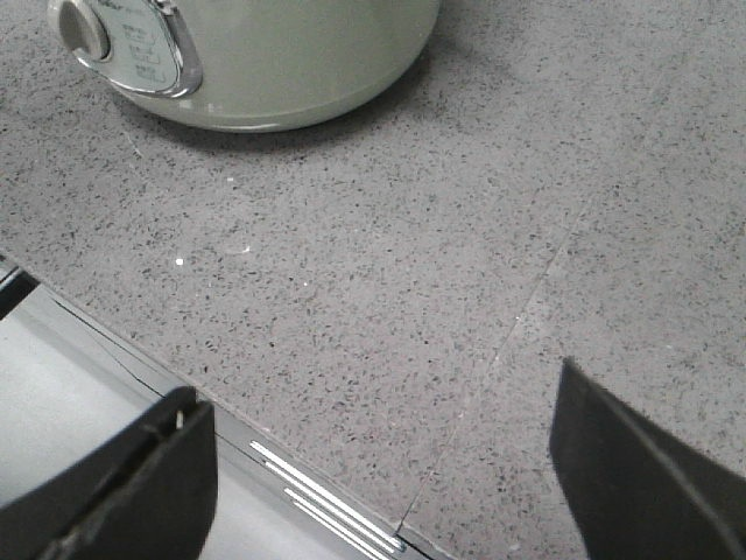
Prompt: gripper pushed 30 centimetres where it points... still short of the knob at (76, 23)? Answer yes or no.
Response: No

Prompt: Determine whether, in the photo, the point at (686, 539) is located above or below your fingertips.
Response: Below

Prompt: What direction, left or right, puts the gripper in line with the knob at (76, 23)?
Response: Left

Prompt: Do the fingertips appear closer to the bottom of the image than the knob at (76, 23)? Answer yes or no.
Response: Yes

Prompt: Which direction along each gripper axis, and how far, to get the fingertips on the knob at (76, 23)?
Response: 15.5 centimetres left, then 8.3 centimetres up, then 22.4 centimetres forward

